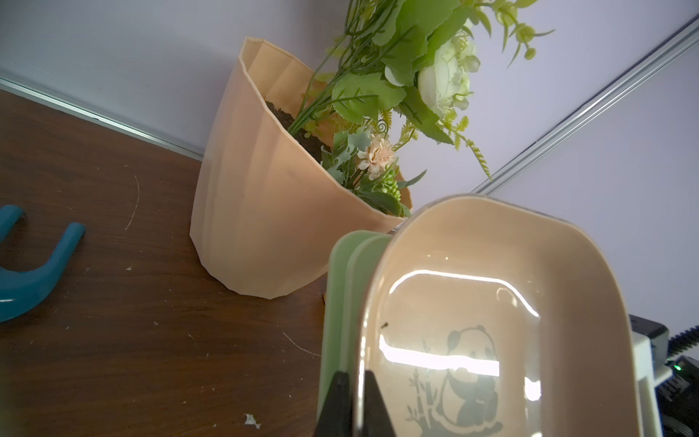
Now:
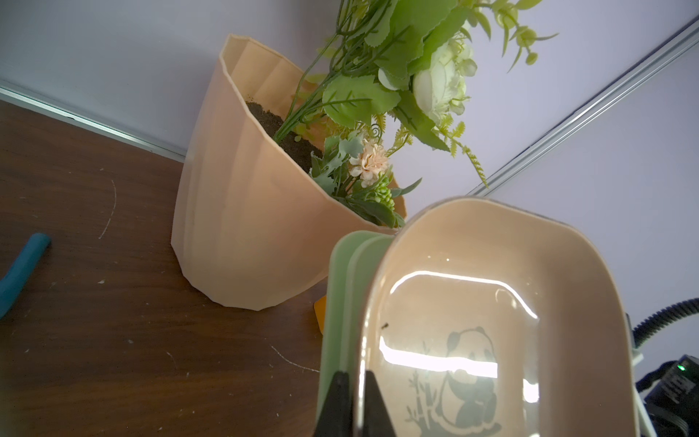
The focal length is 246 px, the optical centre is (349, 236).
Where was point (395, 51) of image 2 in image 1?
[400, 49]
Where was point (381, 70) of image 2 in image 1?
[388, 67]
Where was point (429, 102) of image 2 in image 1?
[433, 97]
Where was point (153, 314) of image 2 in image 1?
[175, 299]
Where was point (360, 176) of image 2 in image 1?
[368, 169]
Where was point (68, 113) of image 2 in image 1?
[93, 114]
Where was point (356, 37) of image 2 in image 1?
[364, 37]
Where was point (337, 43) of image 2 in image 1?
[346, 43]
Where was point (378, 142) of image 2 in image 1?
[384, 137]
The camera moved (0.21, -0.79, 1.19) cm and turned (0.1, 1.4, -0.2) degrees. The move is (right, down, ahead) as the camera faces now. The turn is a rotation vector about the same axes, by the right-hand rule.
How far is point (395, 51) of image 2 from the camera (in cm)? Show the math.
Match in image 1: (400, 49)
Lens distortion: small, but non-square pixels can throw off triangulation
Depth ≈ 17.1 cm
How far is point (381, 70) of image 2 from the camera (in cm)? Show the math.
Match in image 1: (388, 67)
Lens distortion: small, but non-square pixels can throw off triangulation
Depth ≈ 18.5 cm
